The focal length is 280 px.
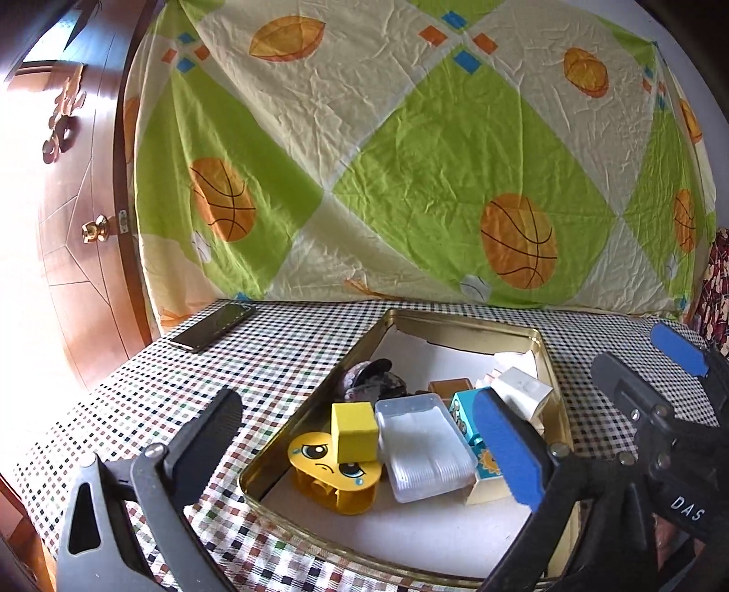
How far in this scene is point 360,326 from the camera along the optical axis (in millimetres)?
424

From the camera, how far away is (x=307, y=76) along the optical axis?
32.4 cm

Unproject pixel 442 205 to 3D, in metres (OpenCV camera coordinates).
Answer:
(0.132, -0.162, 0.390)

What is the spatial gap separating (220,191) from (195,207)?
69mm

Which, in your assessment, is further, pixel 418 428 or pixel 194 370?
pixel 194 370

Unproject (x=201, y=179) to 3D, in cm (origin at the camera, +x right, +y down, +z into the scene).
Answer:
(-27.9, -23.7, 40.4)

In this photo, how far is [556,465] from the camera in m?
0.053

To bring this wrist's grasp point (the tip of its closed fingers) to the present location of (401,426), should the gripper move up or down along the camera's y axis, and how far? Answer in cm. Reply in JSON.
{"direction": "down", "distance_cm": 4.6}

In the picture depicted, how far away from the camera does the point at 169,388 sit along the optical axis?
271mm

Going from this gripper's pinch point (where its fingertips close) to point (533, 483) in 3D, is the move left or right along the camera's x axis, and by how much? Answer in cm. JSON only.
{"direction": "right", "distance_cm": 5.0}

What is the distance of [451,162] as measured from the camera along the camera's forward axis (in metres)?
0.359

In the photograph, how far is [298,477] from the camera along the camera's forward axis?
0.498 feet

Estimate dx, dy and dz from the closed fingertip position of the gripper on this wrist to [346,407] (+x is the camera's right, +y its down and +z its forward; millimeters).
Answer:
(-5, 23, 31)

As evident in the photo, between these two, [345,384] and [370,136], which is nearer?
[345,384]

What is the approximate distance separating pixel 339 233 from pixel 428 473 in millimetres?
391

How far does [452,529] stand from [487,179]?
43.6cm

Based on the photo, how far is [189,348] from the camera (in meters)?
0.350

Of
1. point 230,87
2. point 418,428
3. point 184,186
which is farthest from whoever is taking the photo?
point 184,186

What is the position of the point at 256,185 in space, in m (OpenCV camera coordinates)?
(-0.169, -0.213, 0.416)

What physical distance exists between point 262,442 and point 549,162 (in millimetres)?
549

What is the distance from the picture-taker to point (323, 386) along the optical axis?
218mm

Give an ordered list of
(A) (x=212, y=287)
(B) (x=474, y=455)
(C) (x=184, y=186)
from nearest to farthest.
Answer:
(B) (x=474, y=455), (C) (x=184, y=186), (A) (x=212, y=287)

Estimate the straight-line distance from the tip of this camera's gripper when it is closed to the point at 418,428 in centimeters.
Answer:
8.0

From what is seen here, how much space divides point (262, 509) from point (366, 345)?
0.684 feet

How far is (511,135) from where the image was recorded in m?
0.324

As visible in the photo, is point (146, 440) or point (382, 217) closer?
point (146, 440)

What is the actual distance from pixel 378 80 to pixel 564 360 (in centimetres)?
49.5
